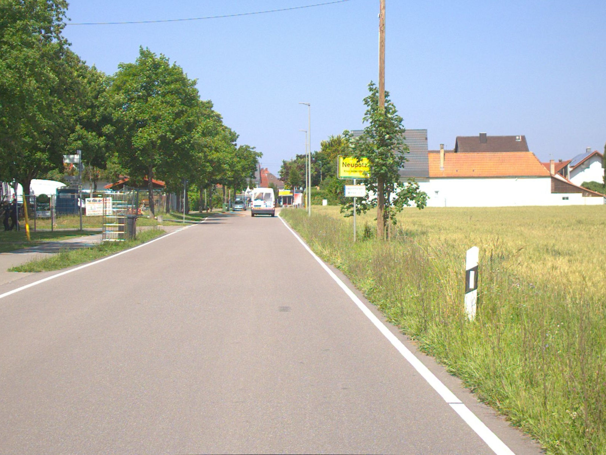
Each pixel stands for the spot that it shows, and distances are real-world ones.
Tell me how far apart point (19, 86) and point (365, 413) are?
2701 cm

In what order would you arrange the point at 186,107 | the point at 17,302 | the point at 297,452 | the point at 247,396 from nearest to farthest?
the point at 297,452 < the point at 247,396 < the point at 17,302 < the point at 186,107

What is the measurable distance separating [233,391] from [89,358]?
2.62 metres

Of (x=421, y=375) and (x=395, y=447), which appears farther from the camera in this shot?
(x=421, y=375)

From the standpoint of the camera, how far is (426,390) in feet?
35.0

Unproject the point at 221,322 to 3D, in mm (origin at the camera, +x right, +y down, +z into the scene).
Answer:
(-1042, 1209, 16661)

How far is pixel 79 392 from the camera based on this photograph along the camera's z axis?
1053 centimetres

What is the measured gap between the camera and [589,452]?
24.8 feet

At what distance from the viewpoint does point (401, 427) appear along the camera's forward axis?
886 cm

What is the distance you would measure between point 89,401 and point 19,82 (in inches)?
1024

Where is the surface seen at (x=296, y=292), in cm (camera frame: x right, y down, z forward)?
(-11, 108, 2187)

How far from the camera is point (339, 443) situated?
8311 mm

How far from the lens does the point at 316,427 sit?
29.1 feet

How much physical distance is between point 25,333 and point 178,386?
4870mm

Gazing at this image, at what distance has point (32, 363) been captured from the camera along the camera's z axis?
12389 millimetres

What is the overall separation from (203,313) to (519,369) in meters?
8.10

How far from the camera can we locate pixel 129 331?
50.3ft

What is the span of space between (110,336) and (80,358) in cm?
219

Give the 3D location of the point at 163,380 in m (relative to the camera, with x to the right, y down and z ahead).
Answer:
(-1.20, 1.31, 11.17)

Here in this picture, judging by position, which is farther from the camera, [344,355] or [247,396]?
[344,355]

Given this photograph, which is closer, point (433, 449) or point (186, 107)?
point (433, 449)

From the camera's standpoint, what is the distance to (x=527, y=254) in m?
22.5

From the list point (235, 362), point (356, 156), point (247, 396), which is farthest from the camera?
point (356, 156)
